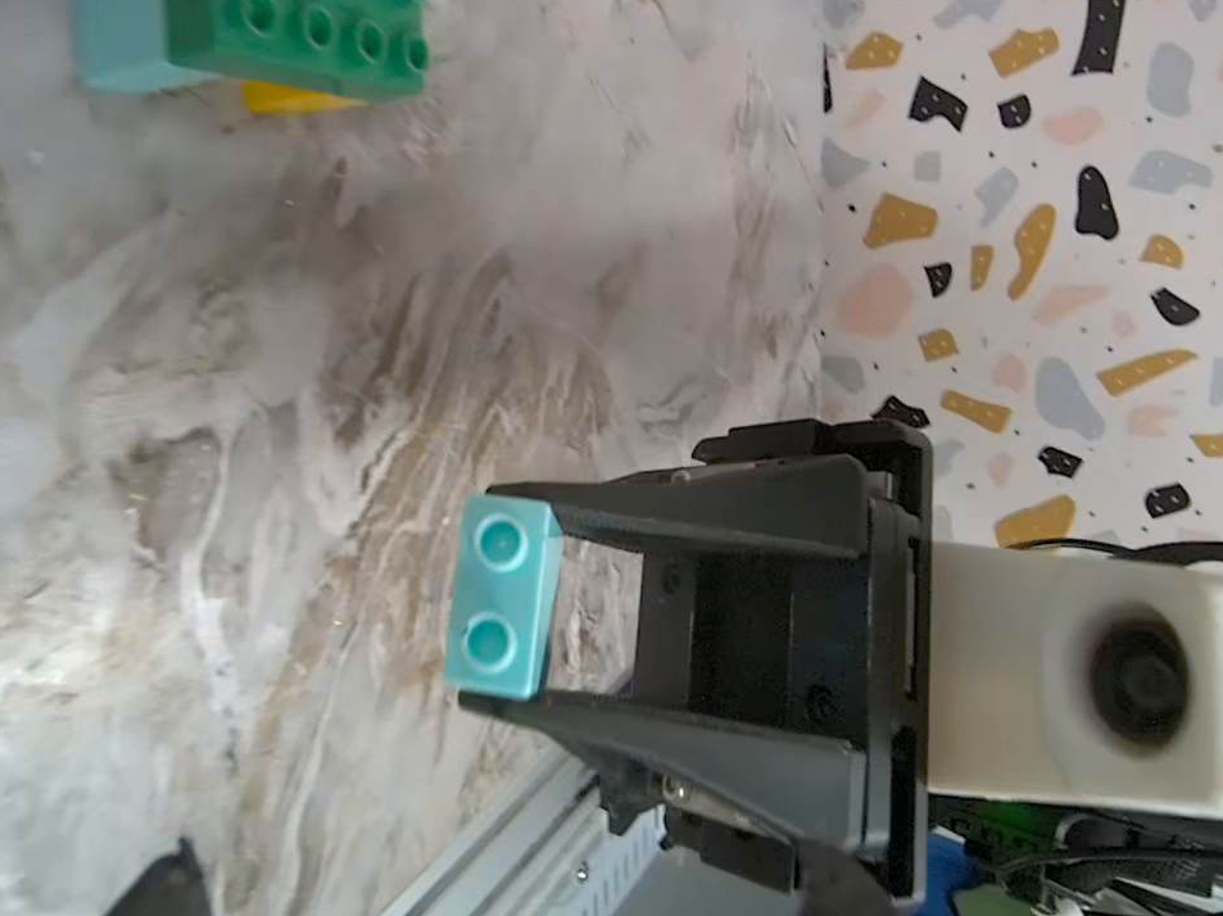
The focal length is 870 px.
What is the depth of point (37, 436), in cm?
21.3
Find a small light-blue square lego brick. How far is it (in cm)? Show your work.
Pixel: (504, 595)
Endpoints: (454, 591), (553, 603)
Size in the image = sqrt((553 - 454)**2 + (603 - 591)**2) = 100 px
Actual size ~ 1.8 cm
Distance = focal length * actual size / size in the image = 870 * 1.8 / 100 = 15.7 cm
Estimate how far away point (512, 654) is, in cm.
15.4
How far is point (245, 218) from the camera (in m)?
0.255
